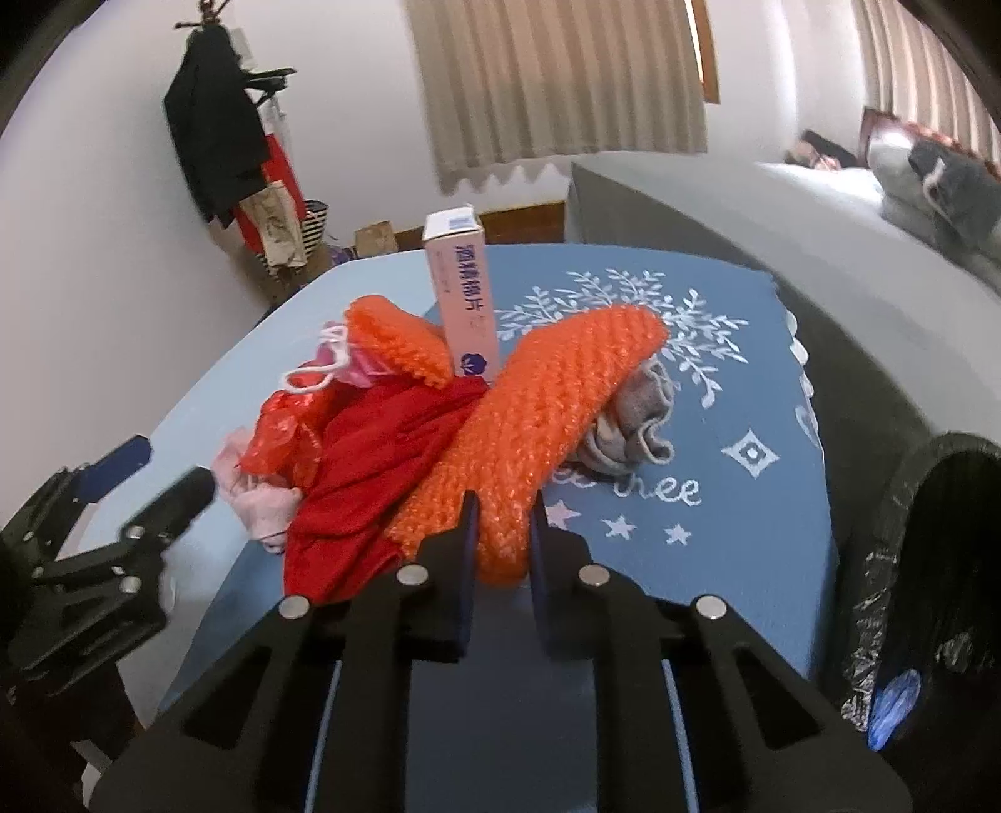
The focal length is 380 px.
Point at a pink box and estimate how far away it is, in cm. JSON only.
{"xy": [453, 232], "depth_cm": 18.2}
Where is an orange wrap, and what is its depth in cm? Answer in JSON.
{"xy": [405, 339], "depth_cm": 18.5}
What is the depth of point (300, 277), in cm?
139.4
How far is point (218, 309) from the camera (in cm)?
116.3
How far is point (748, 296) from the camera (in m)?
0.29
